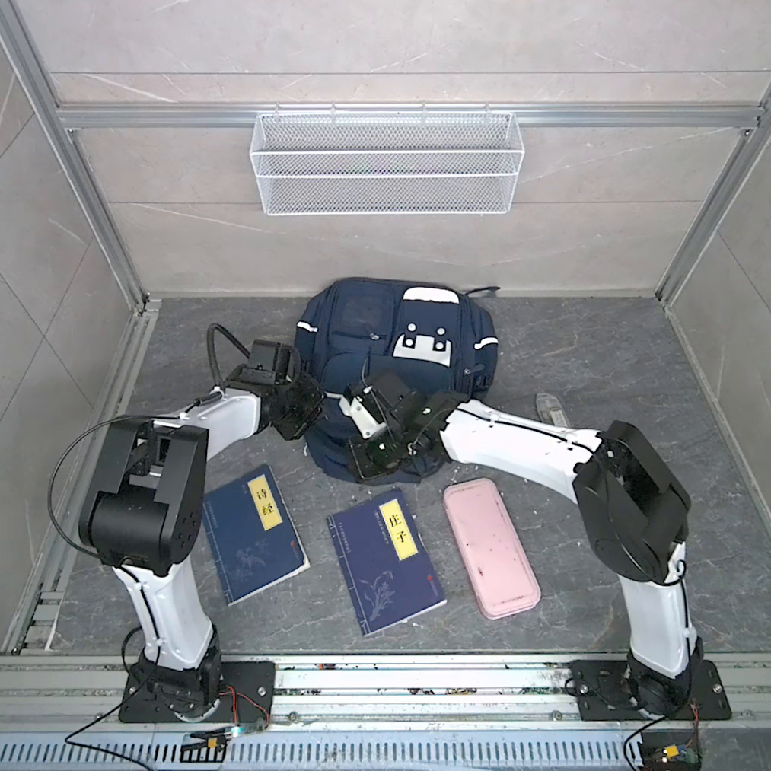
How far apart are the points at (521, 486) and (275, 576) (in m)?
0.429
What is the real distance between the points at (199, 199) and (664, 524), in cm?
94.4
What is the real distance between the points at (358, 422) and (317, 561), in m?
0.232
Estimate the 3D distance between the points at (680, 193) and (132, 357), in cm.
114.3
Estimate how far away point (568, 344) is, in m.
1.157
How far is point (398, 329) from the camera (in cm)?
110.7
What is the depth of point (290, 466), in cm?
96.4
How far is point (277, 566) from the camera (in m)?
0.850
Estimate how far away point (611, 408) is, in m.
1.051
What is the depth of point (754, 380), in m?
1.000
